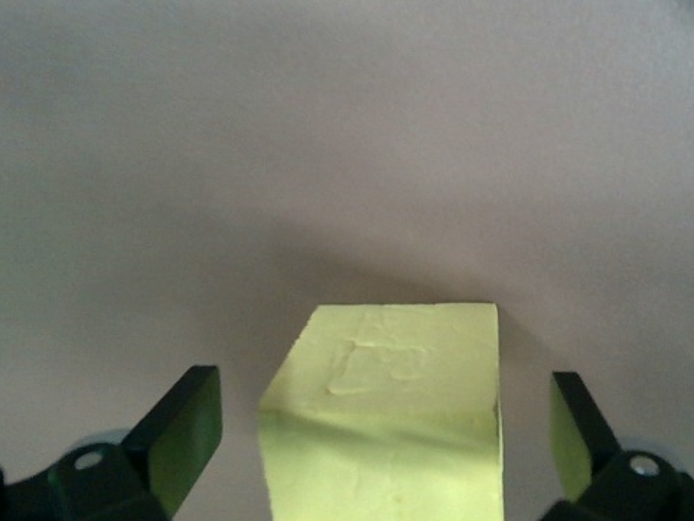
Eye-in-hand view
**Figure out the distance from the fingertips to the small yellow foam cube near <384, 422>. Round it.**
It's 3 centimetres.

